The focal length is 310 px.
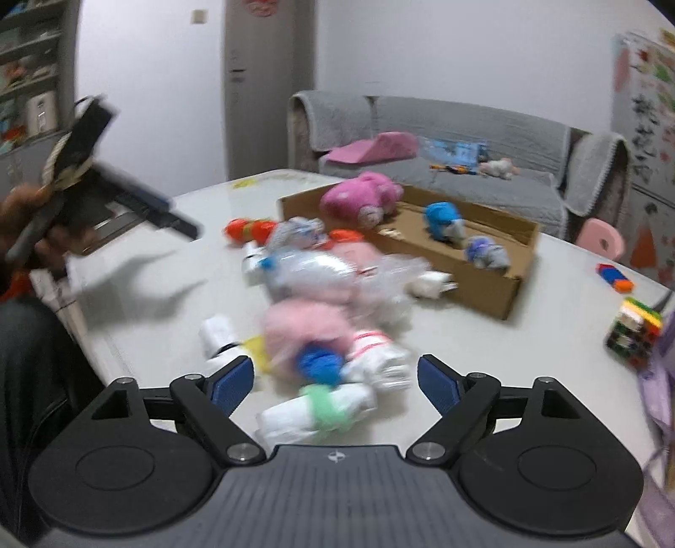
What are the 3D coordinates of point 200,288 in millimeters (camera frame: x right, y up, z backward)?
(-150, -1, -326)

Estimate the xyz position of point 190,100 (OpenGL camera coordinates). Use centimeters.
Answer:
(-77.3, 99.7, -132.0)

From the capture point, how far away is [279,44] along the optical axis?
1658 millimetres

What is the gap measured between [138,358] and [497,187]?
131.1cm

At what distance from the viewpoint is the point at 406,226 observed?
466 mm

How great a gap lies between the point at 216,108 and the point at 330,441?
5.976 feet

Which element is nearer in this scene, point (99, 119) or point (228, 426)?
point (228, 426)

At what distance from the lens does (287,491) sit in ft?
0.15

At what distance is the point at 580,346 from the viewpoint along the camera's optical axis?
9.58 inches

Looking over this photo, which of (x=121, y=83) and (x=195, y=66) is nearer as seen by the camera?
(x=121, y=83)

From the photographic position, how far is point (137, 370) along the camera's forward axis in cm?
21.9

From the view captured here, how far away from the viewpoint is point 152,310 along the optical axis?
0.29m

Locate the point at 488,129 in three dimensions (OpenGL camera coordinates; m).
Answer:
(0.813, 0.852, -1.389)

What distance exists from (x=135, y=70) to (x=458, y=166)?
1.63 metres

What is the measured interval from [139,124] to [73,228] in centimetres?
137.9

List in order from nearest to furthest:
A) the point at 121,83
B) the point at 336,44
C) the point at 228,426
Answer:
the point at 228,426 → the point at 121,83 → the point at 336,44

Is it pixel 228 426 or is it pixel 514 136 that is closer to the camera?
pixel 228 426

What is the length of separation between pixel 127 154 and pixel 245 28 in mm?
1093

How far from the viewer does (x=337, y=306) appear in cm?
21.7

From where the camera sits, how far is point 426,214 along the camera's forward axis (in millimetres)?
427

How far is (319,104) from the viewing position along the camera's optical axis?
4.541 ft

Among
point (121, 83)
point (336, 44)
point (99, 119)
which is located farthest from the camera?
point (336, 44)

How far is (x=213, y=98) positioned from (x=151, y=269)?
1.54 meters
